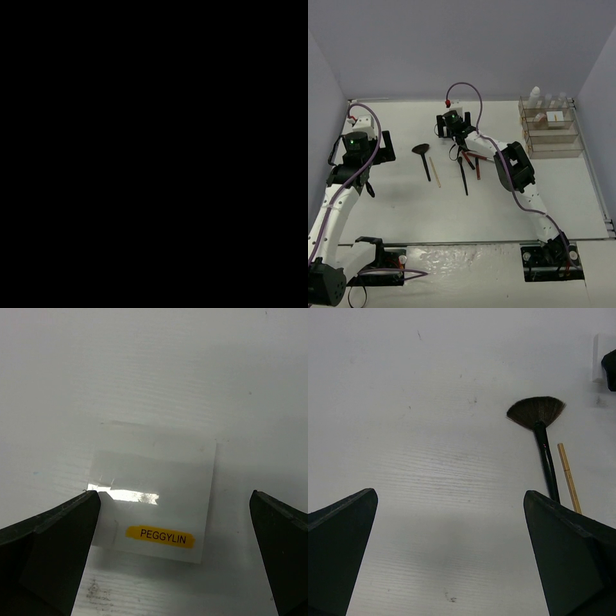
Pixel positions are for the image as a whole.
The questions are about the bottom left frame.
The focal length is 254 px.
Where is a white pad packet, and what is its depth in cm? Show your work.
Position in the image: (159, 479)
Edge pixels: (140, 553), (158, 427)
Apparent size = √((158 − 140)² + (553 − 427)²) = 127 px
Physical size ≈ 8.1 cm
Distance from the camera = focal length × physical size / apparent size = 254 × 8.1 / 127 = 16.2 cm
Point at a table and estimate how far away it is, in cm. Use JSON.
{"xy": [162, 372], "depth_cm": 17.6}
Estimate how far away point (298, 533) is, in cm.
9.0
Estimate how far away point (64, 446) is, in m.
0.170
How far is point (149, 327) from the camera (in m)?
0.181
